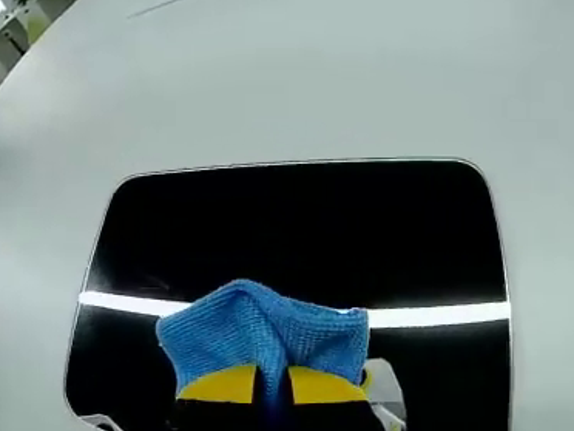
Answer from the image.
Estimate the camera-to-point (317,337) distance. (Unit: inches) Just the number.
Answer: 4.2
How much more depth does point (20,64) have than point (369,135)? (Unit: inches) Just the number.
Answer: 12.7
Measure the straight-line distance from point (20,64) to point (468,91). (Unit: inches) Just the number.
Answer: 33.2
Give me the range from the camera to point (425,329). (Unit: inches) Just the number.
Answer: 4.8
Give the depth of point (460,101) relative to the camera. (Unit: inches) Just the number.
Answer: 7.3
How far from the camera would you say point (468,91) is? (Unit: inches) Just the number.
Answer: 7.4
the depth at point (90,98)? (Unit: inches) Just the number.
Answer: 11.2
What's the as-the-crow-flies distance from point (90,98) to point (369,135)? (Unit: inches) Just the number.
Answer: 11.3
